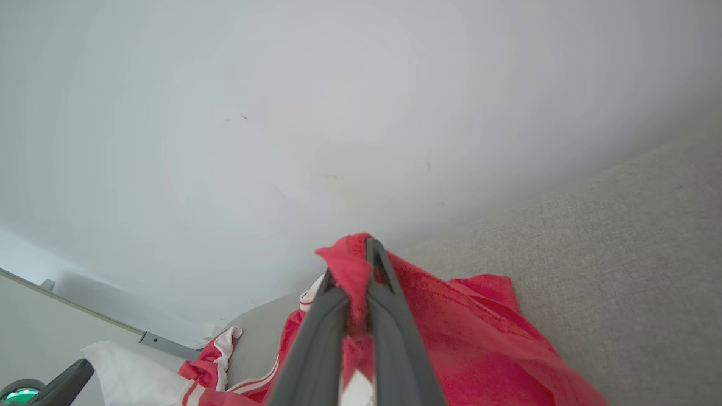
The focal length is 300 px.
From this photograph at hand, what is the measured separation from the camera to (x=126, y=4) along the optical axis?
1.303 feet

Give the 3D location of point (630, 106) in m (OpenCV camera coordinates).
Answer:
(0.317, -0.114, 0.347)

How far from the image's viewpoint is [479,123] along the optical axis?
0.410 metres

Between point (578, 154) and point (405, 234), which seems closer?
point (578, 154)

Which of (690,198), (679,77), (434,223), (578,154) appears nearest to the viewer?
(690,198)

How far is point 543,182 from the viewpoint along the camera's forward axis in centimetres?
44.5

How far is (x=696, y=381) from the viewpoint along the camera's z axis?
13.8 centimetres

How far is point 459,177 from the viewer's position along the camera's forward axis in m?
0.475

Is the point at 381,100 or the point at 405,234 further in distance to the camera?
the point at 405,234

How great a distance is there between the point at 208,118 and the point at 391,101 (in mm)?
296

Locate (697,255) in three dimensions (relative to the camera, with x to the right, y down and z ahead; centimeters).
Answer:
(21.6, 3.3, 17.7)

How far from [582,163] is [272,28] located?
44.9 centimetres

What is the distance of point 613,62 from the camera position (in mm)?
325

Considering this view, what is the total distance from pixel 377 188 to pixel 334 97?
0.552 ft

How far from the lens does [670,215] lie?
20.8cm

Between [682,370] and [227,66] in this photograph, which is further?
[227,66]

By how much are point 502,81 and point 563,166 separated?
0.520 feet

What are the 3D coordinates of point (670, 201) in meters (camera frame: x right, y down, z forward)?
(0.235, -0.002, 0.217)

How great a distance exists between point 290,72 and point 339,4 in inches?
4.31

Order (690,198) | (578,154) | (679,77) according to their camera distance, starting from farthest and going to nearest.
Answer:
(578,154), (679,77), (690,198)

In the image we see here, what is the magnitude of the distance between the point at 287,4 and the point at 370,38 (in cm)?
10.7

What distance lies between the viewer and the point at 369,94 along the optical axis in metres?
0.423

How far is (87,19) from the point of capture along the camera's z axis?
1.377ft
